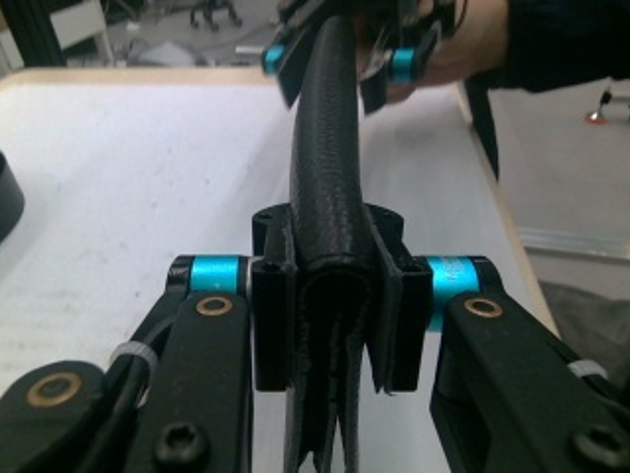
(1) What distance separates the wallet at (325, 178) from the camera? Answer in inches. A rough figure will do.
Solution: 4
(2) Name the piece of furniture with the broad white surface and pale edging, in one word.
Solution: Table
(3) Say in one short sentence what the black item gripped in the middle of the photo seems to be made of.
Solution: It seems to be made of leather or a leather-like material.
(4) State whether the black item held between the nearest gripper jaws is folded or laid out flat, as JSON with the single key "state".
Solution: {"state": "folded"}
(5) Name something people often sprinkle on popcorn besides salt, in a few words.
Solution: Grated cheese
